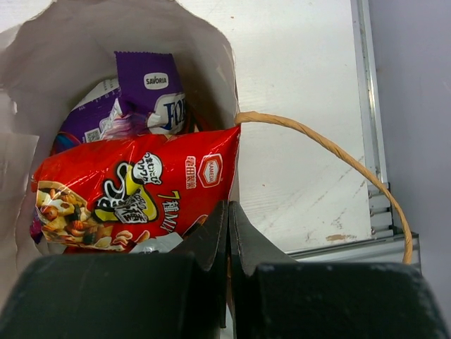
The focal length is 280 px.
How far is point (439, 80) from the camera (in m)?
0.343
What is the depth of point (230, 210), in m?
0.128
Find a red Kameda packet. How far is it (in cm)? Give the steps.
Location: (110, 194)
Edge pixels: (36, 205), (232, 181)
Apparent size = √((232 − 36)² + (205 − 181)²) = 197 px
Actual size ≈ 10.0 cm
Depth = focal length × actual size ÷ apparent size = 280 × 10.0 ÷ 197 = 14.2 cm
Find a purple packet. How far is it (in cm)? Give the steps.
Location: (152, 94)
Edge pixels: (121, 93), (183, 91)
Apparent size = √((183 − 121)² + (93 − 91)²) = 62 px
Actual size ≈ 3.7 cm
Depth = focal length × actual size ÷ apparent size = 280 × 3.7 ÷ 62 = 16.7 cm
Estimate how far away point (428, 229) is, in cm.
39.4
